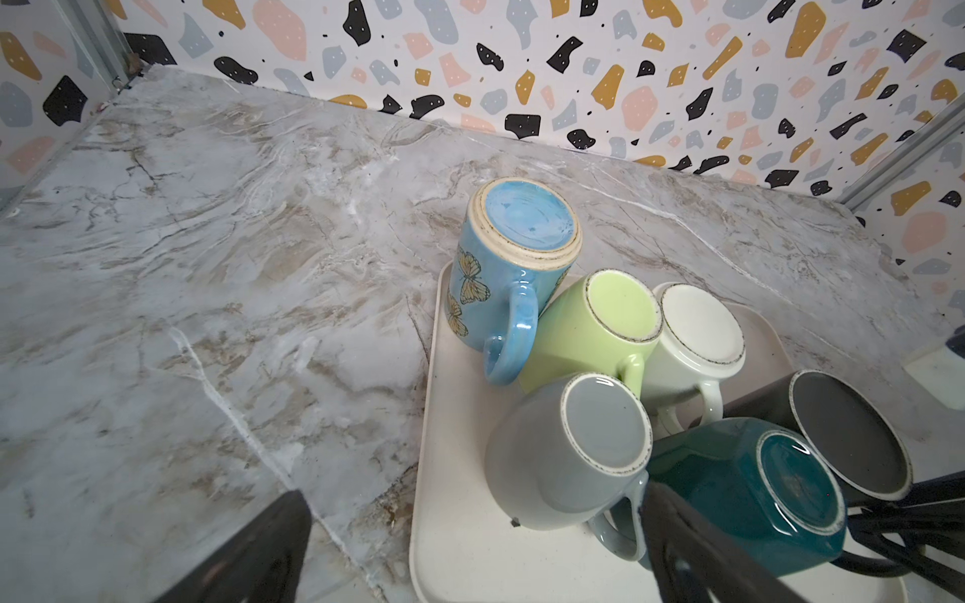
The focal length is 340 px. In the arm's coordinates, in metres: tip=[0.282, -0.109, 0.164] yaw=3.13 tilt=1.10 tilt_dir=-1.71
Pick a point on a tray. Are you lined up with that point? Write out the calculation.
Tray: pixel (477, 560)
Where the gripper would land if lowered straight down: (424, 541)
Gap right in the image ≈ 0.035 m
Gap up in the image ≈ -0.010 m
Image right, in the arm's axes = (cos(yaw), sin(yaw)) = (cos(3.13), sin(3.13)) = (-1.000, 0.012)
Image up, in the arm's axes = (-sin(yaw), cos(yaw)) = (-0.012, -1.000)
Move = gap right × image right + gap up × image up = 0.035 × (-1.000, 0.012) + (-0.010) × (-0.012, -1.000) = (-0.035, 0.010) m
New position = tip + move = (0.282, -0.109) + (-0.035, 0.010) = (0.247, -0.099) m
Length of the move = √((-0.035)² + 0.010²) = 0.036 m
Lined up (within 0.02 m)? 0.036 ≥ 0.02, so no
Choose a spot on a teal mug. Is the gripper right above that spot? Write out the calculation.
Teal mug: pixel (742, 468)
Where the gripper would land if lowered straight down: (424, 541)
Gap right in the image ≈ 0.148 m
Gap up in the image ≈ 0.024 m
Image right, in the arm's axes = (cos(yaw), sin(yaw)) = (cos(3.13), sin(3.13)) = (-1.000, 0.012)
Image up, in the arm's axes = (-sin(yaw), cos(yaw)) = (-0.012, -1.000)
Move = gap right × image right + gap up × image up = 0.148 × (-1.000, 0.012) + 0.024 × (-0.012, -1.000) = (-0.148, -0.022) m
New position = tip + move = (0.282, -0.109) + (-0.148, -0.022) = (0.134, -0.131) m
Length of the move = √((-0.148)² + (-0.022)²) = 0.150 m
Lined up (within 0.02 m)? 0.150 ≥ 0.02, so no
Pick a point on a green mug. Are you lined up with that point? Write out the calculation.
Green mug: pixel (601, 325)
Where the gripper would land if lowered straight down: (424, 541)
Gap right in the image ≈ 0.090 m
Gap up in the image ≈ 0.099 m
Image right, in the arm's axes = (cos(yaw), sin(yaw)) = (cos(3.13), sin(3.13)) = (-1.000, 0.012)
Image up, in the arm's axes = (-sin(yaw), cos(yaw)) = (-0.012, -1.000)
Move = gap right × image right + gap up × image up = 0.090 × (-1.000, 0.012) + 0.099 × (-0.012, -1.000) = (-0.091, -0.098) m
New position = tip + move = (0.282, -0.109) + (-0.091, -0.098) = (0.191, -0.207) m
Length of the move = √((-0.091)² + (-0.098)²) = 0.134 m
Lined up (within 0.02 m)? 0.134 ≥ 0.02, so no
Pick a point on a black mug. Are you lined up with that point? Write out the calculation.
Black mug: pixel (809, 400)
Where the gripper would land if lowered straight down: (424, 541)
Gap right in the image ≈ 0.234 m
Gap up in the image ≈ 0.068 m
Image right, in the arm's axes = (cos(yaw), sin(yaw)) = (cos(3.13), sin(3.13)) = (-1.000, 0.012)
Image up, in the arm's axes = (-sin(yaw), cos(yaw)) = (-0.012, -1.000)
Move = gap right × image right + gap up × image up = 0.234 × (-1.000, 0.012) + 0.068 × (-0.012, -1.000) = (-0.235, -0.065) m
New position = tip + move = (0.282, -0.109) + (-0.235, -0.065) = (0.047, -0.174) m
Length of the move = √((-0.235)² + (-0.065)²) = 0.244 m
Lined up (within 0.02 m)? 0.244 ≥ 0.02, so no
